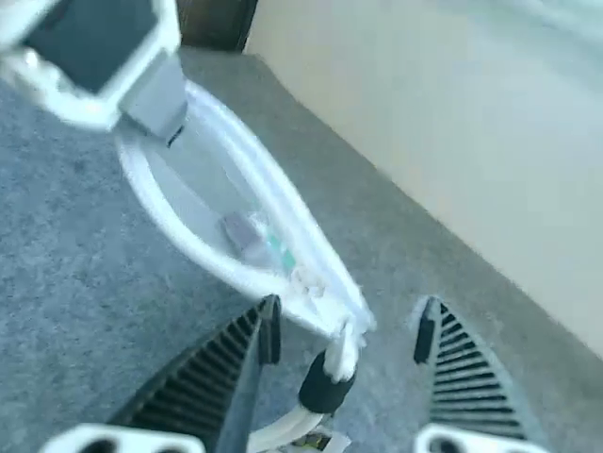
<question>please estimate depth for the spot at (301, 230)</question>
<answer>0.153 metres</answer>
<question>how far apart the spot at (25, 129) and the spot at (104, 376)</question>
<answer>0.253 metres</answer>
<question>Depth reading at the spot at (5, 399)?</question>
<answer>0.207 metres</answer>
